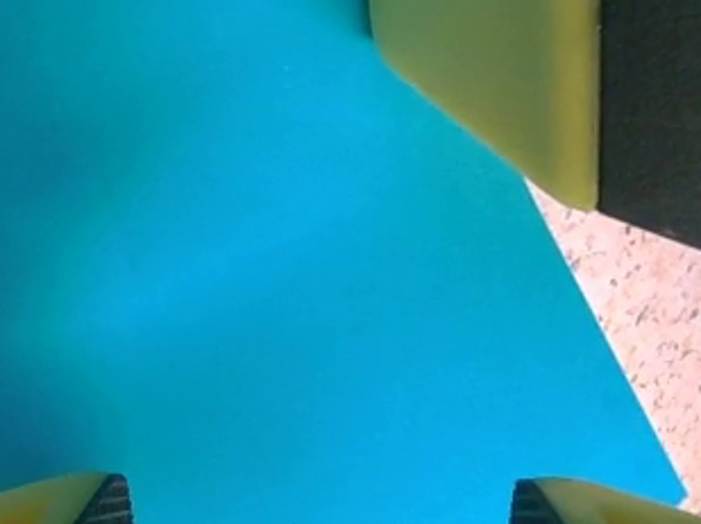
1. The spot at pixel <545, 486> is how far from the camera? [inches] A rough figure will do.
3
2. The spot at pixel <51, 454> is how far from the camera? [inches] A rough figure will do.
4
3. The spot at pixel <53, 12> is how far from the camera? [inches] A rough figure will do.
4
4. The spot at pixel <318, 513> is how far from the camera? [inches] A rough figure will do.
6
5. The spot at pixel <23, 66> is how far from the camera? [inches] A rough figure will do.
4
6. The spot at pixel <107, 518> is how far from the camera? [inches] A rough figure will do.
3
